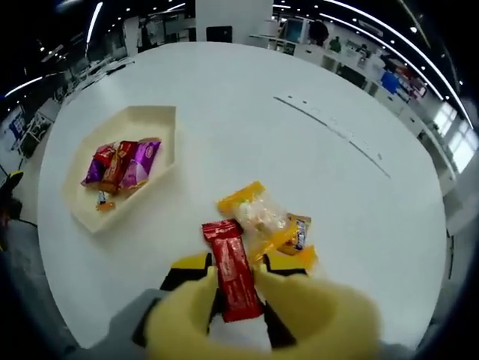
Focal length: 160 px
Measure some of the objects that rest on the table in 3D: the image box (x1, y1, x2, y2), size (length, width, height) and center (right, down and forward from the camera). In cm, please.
yellow clear snack packet: [217, 182, 298, 262], [6.6, 4.9, 1.6], [1.6, 3.7, 14.3] cm

